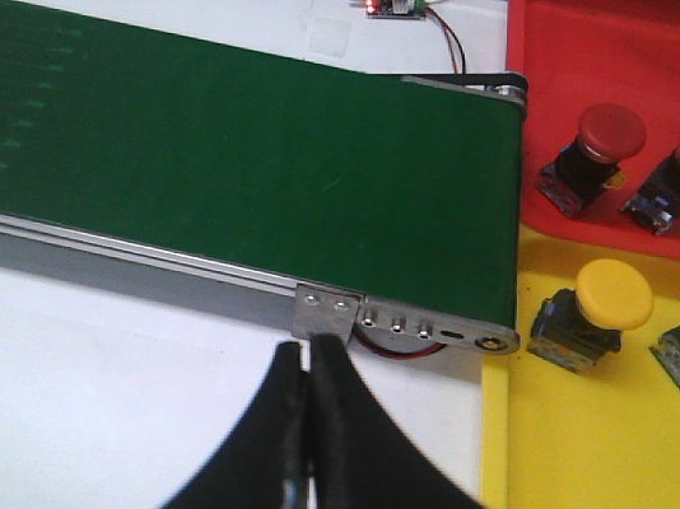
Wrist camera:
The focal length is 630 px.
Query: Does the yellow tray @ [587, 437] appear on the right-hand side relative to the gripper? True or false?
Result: True
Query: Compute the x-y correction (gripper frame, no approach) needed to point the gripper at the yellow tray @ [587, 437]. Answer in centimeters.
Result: 15.3 right; 16.6 down
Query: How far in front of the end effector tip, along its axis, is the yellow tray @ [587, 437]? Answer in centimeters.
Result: 18.8
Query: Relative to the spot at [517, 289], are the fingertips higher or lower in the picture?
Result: Lower
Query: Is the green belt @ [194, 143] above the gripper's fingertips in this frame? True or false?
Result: True
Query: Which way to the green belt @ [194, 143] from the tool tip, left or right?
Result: left
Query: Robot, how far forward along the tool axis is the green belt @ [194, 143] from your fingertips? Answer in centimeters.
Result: 24.6
